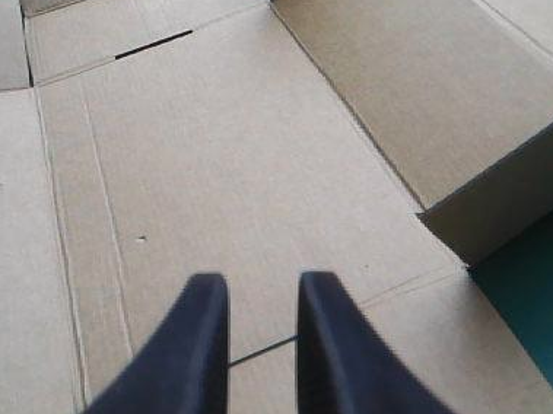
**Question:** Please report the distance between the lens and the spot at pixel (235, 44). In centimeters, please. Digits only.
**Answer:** 50.4

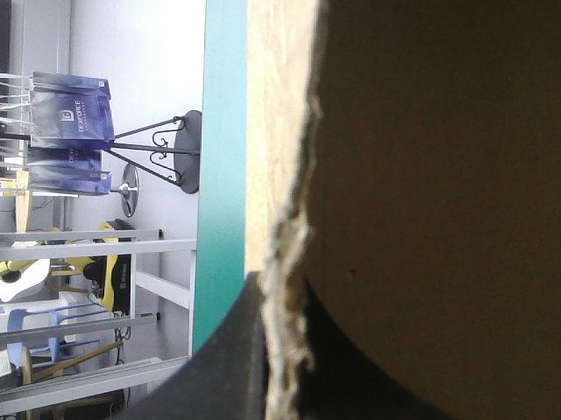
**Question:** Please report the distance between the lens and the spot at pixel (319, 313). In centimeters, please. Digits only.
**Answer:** 9.2

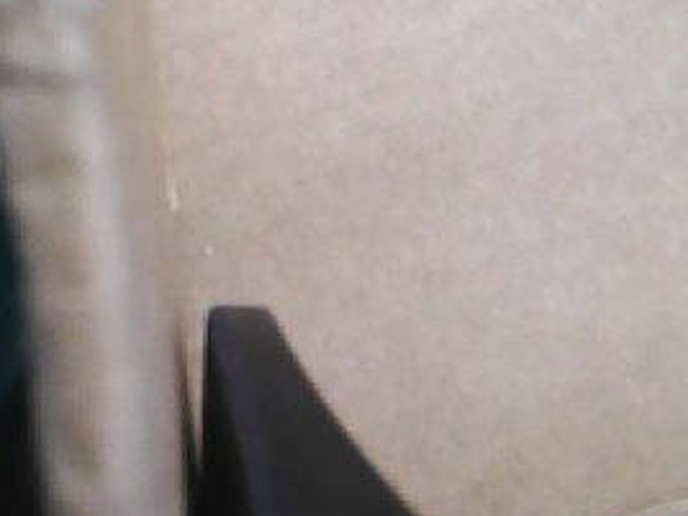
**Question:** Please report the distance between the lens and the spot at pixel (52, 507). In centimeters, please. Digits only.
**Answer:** 8.5

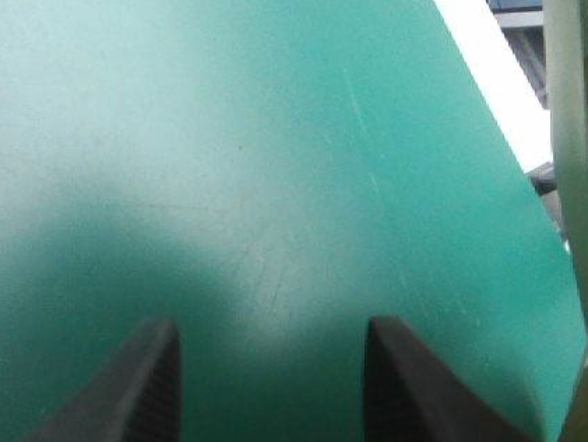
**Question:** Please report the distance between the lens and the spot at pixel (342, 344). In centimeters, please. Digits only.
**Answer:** 42.4

